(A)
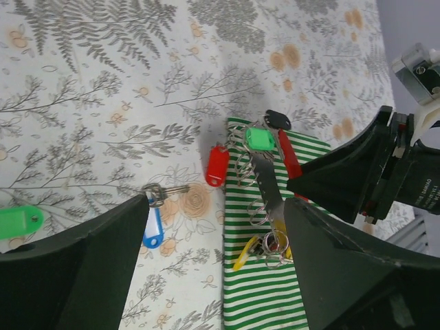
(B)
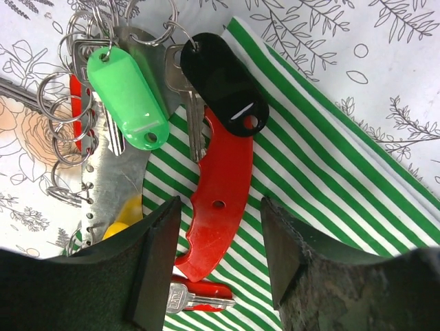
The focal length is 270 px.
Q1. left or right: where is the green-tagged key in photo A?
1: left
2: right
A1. 1

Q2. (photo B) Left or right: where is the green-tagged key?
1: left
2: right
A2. 1

